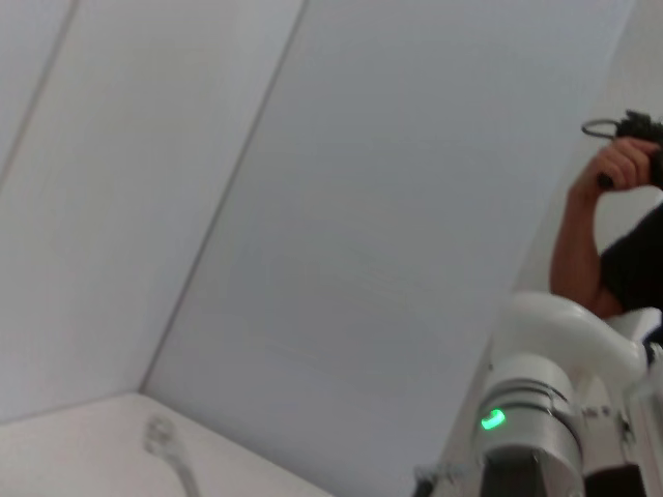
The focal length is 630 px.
What's the camera-distance offset of the spot at (355,460) beyond the spot at (210,51)?
Options: 0.032 meters | 0.138 meters | 0.066 meters
Answer:
0.138 meters
depth from camera for the spot at (97,215)
Options: 0.584 meters | 0.275 meters
Answer:
0.584 meters
Where along the depth axis is the spot at (204,206), counting from the camera?
Options: 0.787 meters | 1.158 meters
Answer:
0.787 meters
Tell me how far into the scene the spot at (95,227) sits, measured from the camera.
Options: 0.167 meters | 0.386 meters | 0.588 meters | 0.254 meters
Answer:
0.588 meters
